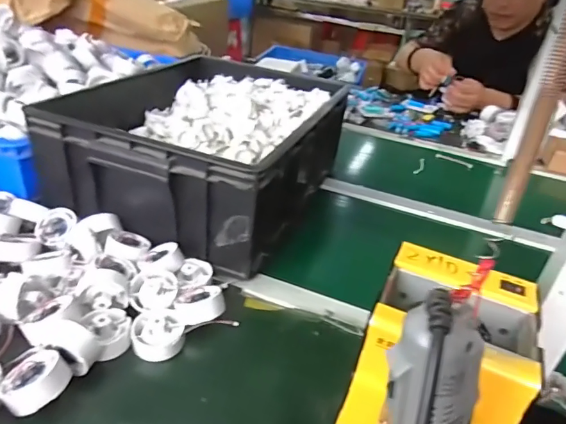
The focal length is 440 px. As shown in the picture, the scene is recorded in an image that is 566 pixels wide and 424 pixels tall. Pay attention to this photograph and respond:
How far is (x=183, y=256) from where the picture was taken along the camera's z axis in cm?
57.3

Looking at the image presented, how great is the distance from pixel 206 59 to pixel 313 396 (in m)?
0.743

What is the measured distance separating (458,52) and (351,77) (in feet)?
2.232

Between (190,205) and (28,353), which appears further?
(190,205)

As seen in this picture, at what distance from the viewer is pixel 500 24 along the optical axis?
133.0cm

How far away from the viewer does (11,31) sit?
0.791 metres

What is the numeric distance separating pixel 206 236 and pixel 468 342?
0.406 metres

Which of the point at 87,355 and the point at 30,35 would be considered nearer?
the point at 87,355

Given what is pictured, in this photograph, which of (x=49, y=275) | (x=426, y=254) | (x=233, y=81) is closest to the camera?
(x=426, y=254)

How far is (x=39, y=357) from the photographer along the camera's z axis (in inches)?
16.40

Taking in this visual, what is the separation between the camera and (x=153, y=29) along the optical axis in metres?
1.261

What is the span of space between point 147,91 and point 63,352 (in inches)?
21.68

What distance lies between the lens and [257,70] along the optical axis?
3.145ft

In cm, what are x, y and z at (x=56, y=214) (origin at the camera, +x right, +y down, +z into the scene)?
(-30.8, 0.4, 60.2)

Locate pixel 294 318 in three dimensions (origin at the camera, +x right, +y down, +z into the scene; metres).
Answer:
(0.014, 0.128, 0.532)

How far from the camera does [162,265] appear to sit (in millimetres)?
556

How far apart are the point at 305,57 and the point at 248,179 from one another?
77.54 inches

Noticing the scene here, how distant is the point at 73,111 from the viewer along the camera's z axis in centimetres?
68.3

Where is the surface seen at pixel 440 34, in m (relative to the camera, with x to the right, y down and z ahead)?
(0.542, -0.612, 1.527)

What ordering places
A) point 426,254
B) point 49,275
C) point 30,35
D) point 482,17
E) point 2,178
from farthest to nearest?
point 482,17, point 30,35, point 2,178, point 49,275, point 426,254

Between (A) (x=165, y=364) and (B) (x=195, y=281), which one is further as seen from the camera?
(B) (x=195, y=281)

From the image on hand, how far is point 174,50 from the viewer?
1.405 meters

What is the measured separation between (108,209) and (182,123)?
0.185 m
